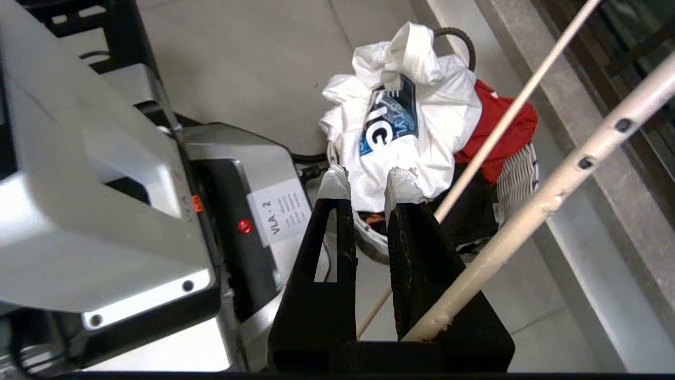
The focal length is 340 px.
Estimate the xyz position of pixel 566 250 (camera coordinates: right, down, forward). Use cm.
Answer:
(55.2, 14.1, 82.7)

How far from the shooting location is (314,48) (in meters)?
1.017

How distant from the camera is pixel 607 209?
66.8 cm

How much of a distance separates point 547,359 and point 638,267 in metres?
0.327

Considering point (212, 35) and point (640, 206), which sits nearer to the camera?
point (640, 206)

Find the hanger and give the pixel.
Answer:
(548, 203)

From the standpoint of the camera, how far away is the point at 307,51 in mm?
1012

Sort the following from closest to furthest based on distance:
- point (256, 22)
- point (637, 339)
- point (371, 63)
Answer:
1. point (371, 63)
2. point (637, 339)
3. point (256, 22)

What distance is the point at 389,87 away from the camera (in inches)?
21.77

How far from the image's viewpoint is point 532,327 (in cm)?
84.9

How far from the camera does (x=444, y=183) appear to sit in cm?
54.0

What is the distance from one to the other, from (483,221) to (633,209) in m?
0.340

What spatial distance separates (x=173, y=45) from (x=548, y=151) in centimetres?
102.1

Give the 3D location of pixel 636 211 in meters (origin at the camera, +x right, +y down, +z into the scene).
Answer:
(0.576, 0.037, 0.658)

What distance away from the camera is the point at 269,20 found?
1.027 m

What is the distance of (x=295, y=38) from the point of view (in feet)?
3.346

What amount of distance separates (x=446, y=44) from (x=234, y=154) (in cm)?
71.3
